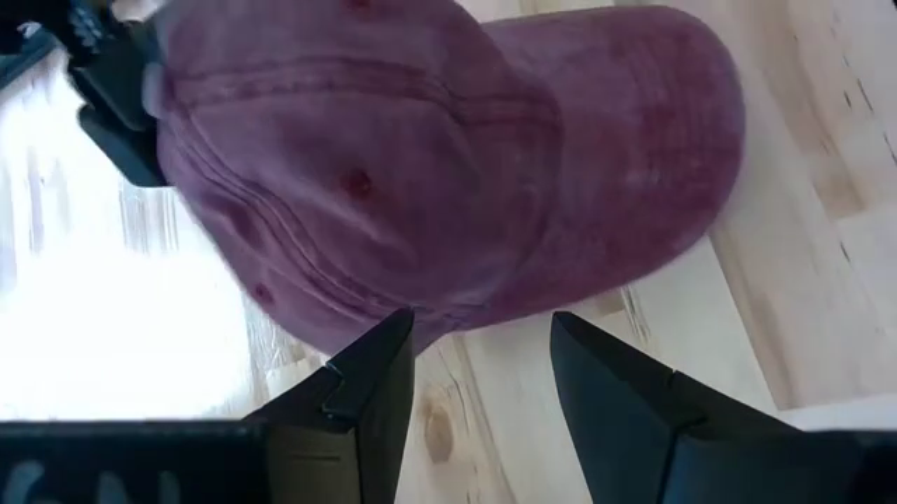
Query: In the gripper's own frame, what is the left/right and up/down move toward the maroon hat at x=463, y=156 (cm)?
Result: left: 0.7 cm, up: 3.5 cm
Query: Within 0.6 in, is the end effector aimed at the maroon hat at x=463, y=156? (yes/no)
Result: no
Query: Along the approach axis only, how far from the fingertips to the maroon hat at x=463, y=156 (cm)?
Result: roughly 5.7 cm
